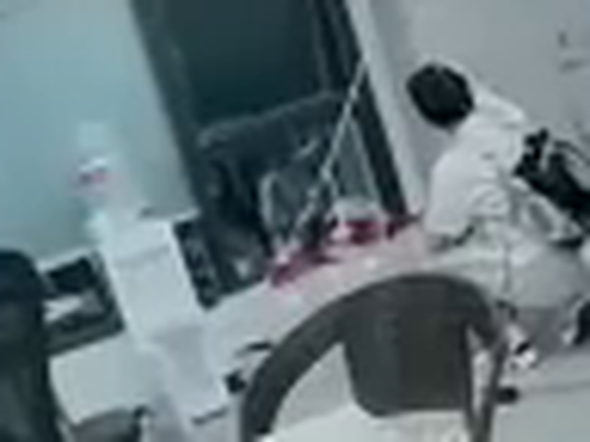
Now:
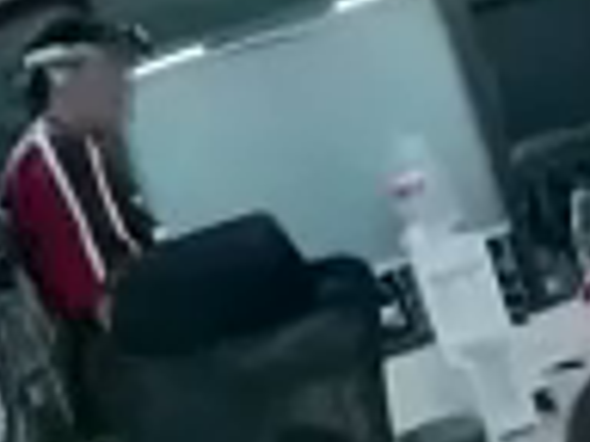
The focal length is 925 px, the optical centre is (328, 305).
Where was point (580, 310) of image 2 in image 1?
[268, 292]
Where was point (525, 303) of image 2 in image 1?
[215, 287]
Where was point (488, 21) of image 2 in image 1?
[175, 5]
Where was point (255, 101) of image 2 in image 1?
out of view
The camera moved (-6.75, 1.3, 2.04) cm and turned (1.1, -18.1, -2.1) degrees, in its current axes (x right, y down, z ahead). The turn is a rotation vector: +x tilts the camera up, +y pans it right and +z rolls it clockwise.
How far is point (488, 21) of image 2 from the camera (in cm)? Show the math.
Same point in image 1: (175, 5)
Lens distortion: too large to triangulate
Estimated depth ≈ 399.6 cm
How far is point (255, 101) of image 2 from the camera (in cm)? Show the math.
Same point in image 1: out of view, so can't triangulate
Estimated depth ≈ 403.8 cm
